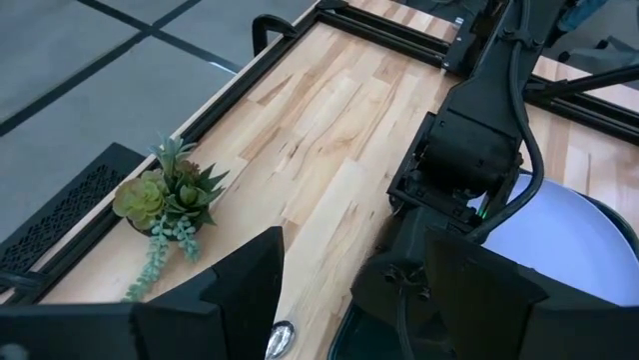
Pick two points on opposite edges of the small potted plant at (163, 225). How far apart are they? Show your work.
Real size ≈ 12.8 cm
Opposite edges: (118, 188), (199, 254)
Apparent size = √((199 - 118)² + (254 - 188)²) = 104 px
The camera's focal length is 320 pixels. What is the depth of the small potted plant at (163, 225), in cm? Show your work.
Distance from the camera = focal length · real size / apparent size = 320 · 12.8 / 104 = 39.4 cm
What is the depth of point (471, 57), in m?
0.67
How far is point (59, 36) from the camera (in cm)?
191.2
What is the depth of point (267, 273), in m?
0.08
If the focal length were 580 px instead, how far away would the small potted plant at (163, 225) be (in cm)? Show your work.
Distance from the camera = focal length · real size / apparent size = 580 · 12.8 / 104 = 71.4 cm
